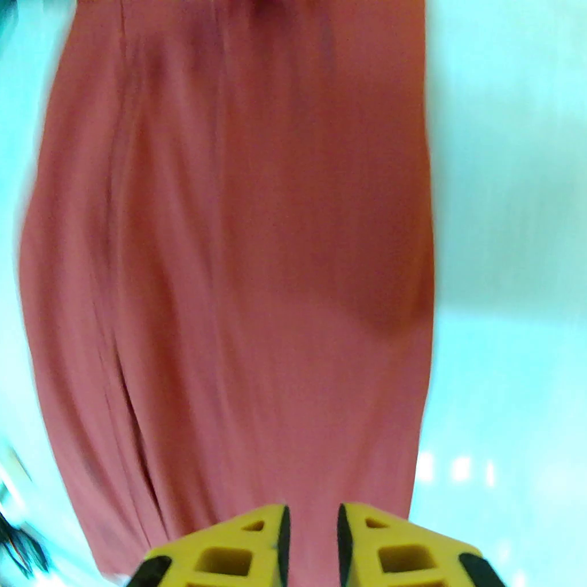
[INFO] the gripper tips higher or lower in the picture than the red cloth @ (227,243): lower
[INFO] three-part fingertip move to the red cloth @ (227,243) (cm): 3.7 left; 3.2 up; 11.6 forward
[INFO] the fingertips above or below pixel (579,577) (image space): above
